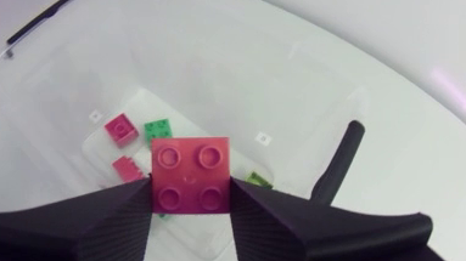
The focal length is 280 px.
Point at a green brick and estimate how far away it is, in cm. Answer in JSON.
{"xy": [155, 128], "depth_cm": 33.9}
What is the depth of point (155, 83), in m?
0.367
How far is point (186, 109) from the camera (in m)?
0.360
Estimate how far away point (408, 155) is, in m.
0.321
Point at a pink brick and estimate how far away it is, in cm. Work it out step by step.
Position in the image: (190, 160)
Opposite edges: (152, 175), (229, 175)
Size in the image = 229 - 152 = 77 px
True size: about 2.9 cm
Distance from the camera = focal length * true size / size in the image = 280 * 2.9 / 77 = 10.5 cm
